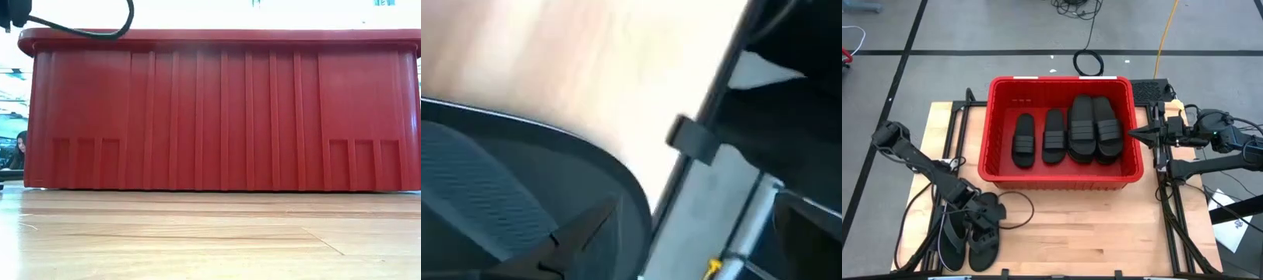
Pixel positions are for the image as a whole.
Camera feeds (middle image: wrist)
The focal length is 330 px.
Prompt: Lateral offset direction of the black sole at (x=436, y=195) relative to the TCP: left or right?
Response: left

